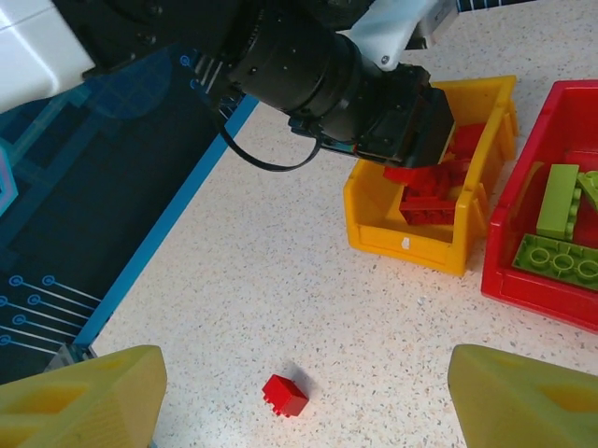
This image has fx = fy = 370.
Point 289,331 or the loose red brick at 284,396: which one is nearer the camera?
loose red brick at 284,396

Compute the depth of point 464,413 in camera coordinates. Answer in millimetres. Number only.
86

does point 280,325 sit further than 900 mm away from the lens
Nope

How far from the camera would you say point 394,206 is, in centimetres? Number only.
41.1

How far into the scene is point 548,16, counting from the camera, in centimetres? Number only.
43.7

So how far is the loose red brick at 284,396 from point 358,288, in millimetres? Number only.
129

